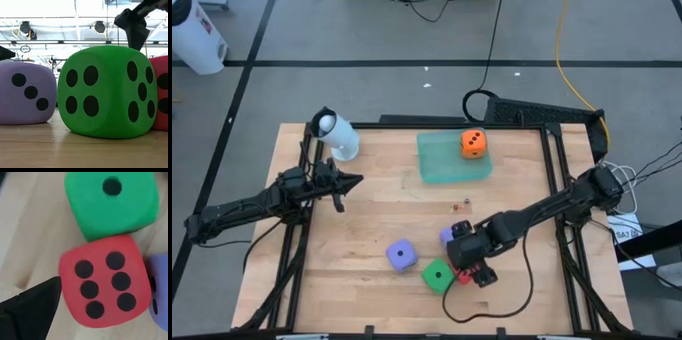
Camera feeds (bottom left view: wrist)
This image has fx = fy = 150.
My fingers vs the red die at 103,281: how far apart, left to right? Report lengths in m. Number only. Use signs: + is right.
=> -0.009
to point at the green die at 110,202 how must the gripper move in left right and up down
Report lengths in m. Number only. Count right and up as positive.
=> -0.003, +0.054
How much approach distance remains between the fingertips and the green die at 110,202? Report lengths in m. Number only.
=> 0.043
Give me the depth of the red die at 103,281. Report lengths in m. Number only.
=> 0.132
